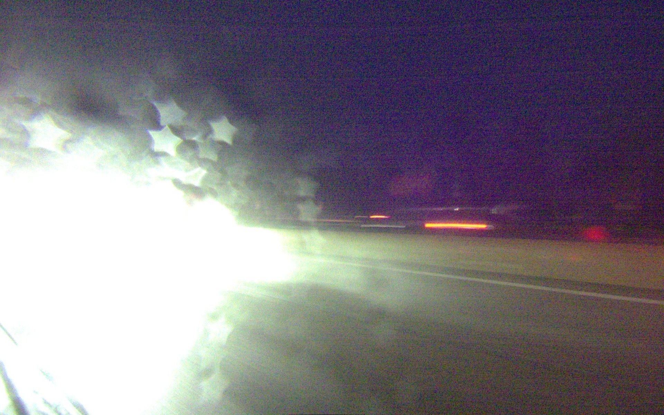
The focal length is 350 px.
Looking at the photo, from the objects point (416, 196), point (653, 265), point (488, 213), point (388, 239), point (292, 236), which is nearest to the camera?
point (653, 265)

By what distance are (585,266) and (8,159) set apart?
9.57 metres

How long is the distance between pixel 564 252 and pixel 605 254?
2.21 feet

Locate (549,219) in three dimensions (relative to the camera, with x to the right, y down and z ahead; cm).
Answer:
(1626, 92, 2517)

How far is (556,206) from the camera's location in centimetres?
2501

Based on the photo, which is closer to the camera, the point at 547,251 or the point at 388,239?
the point at 547,251

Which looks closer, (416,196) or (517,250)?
(517,250)

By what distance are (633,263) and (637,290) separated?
19.8 inches

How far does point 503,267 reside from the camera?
793 cm

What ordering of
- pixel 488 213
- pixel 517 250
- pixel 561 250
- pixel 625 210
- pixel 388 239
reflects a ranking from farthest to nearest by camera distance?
pixel 625 210
pixel 488 213
pixel 388 239
pixel 517 250
pixel 561 250

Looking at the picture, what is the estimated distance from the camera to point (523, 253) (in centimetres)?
783

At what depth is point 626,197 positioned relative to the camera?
1342 inches

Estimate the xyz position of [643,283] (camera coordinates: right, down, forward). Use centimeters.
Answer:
(579, 137, 630)

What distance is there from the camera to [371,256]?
10.5 m

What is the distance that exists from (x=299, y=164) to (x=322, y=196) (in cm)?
6941

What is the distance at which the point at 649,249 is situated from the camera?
6419mm

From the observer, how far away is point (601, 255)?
689 centimetres

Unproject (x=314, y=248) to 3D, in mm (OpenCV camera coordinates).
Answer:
(-420, 1454, 12264)

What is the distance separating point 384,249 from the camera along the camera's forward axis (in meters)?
10.3

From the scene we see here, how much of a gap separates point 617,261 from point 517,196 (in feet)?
69.0

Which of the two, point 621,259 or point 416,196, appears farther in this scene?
point 416,196

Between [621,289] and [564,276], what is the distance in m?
0.94

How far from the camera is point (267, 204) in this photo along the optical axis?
62567 mm
